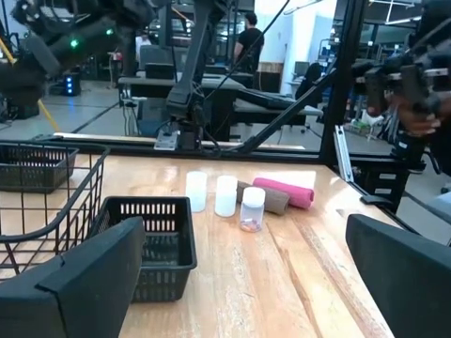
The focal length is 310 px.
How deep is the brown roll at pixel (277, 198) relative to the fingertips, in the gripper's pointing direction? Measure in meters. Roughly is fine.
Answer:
0.37
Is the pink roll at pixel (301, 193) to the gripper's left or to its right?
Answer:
right
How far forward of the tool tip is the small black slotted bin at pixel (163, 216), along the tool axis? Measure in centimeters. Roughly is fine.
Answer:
28
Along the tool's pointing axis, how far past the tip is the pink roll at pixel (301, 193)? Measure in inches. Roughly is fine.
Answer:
15
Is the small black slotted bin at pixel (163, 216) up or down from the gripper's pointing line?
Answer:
down
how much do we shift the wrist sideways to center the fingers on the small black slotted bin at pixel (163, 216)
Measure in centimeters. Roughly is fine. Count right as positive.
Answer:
-9
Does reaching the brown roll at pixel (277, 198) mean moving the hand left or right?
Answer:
right
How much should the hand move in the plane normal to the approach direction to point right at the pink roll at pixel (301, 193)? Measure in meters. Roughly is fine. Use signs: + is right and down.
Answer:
0.13, 0.16
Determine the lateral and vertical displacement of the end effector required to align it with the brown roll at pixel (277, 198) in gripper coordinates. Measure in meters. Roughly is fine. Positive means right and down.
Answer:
0.09, 0.16
